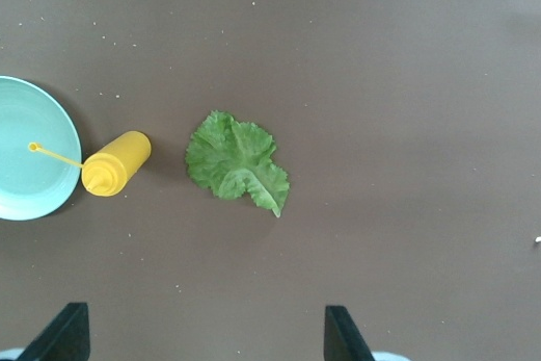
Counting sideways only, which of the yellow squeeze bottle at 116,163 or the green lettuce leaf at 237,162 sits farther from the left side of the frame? The green lettuce leaf.
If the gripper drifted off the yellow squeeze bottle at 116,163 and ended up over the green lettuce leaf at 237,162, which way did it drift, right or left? Right.
